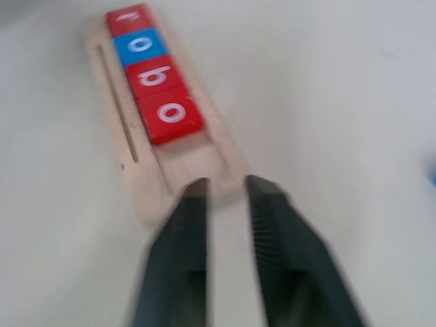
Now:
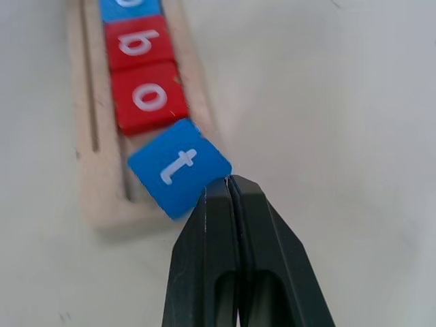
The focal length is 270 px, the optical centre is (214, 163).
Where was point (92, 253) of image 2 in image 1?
[136, 253]
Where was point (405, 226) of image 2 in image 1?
[386, 195]
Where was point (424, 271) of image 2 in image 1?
[407, 227]
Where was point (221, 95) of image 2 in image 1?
[220, 112]
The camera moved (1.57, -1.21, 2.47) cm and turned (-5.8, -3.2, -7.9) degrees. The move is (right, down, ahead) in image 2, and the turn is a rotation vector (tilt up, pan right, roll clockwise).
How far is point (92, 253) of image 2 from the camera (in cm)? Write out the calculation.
In image 1: (136, 253)
Lens distortion: small
Corrected for the turn = (136, 253) rotated by (5.8, 3.2, 7.9) degrees = (145, 213)
Shift in x = 145 - 92 = 53 px
Pixels from centre = 145 - 214 = -69 px
Depth = (focal length * move right - pixels from centre * move ahead) / shift = (270 * 1.57 - (-69) * 2.47) / 53 = (423.9 - (-170.43)) / 53 = 594.33 / 53 = 11.2 cm
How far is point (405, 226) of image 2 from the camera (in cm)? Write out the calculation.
In image 1: (386, 195)
Lens distortion: small
Corrected for the turn = (386, 195) rotated by (5.8, 3.2, 7.9) degrees = (401, 193)
Shift in y = 193 - 226 = -33 px
Pixels from centre = 193 - 163 = 30 px
Depth = (focal length * move down - pixels from centre * move ahead) / shift = (270 * (-1.21) - 30 * 2.47) / (-33) = (-326.7 - 74.1) / (-33) = -400.8 / (-33) = 12.1 cm
